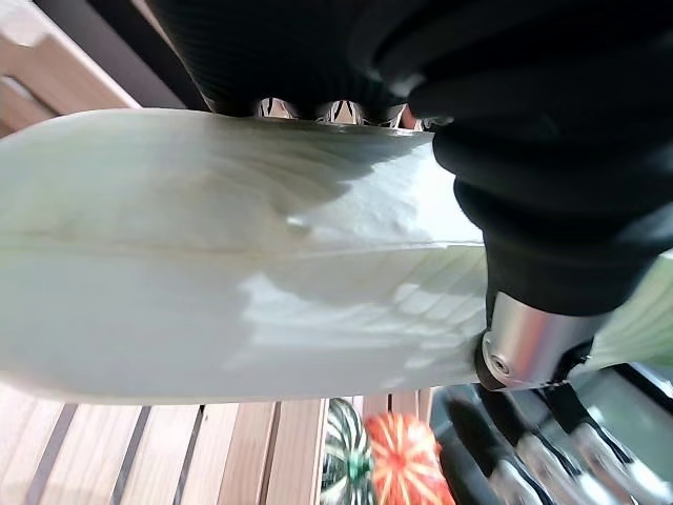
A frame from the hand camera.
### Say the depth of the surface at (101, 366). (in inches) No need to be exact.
4 in.

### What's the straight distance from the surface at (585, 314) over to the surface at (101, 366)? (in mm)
126 mm.

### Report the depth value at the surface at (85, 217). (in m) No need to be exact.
0.08 m.

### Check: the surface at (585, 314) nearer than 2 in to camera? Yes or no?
No.

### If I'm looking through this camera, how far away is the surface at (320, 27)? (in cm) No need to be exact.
6 cm.

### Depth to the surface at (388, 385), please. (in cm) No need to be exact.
11 cm.

